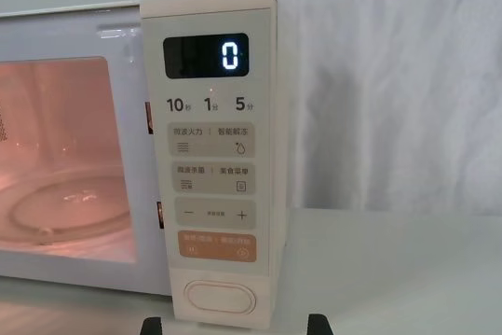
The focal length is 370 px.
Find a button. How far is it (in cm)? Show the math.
Location: (218, 299)
Opposite edges: (184, 294), (255, 300)
Span in pixels = sqrt((255 - 184)^2 + (300 - 294)^2) = 71 px
Physical span ≈ 5.7 cm
Distance from the camera = focal length * physical span / span in pixels = 370 * 5.7 / 71 = 29.7 cm
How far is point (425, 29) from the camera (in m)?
0.493
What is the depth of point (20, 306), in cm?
35.3
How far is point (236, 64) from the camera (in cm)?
21.8
